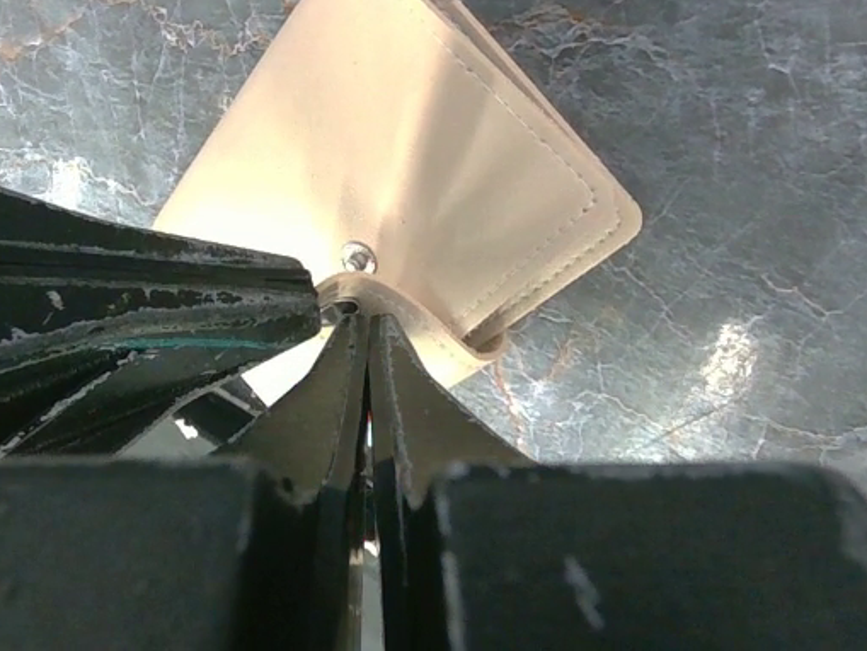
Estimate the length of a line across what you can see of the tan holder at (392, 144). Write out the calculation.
Real size: about 7.9 cm
Edges: (256, 68), (571, 281)
Size in the image = sqrt((571 - 256)^2 + (281 - 68)^2) = 380 px
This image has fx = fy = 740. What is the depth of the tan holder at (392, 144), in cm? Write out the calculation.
Distance = focal length * real size / size in the image = 740 * 7.9 / 380 = 15.4 cm
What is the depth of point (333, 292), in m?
0.148
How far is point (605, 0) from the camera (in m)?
0.133
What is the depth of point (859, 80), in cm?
11.8
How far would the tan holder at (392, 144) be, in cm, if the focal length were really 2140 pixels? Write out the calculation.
Distance = focal length * real size / size in the image = 2140 * 7.9 / 380 = 44.5 cm
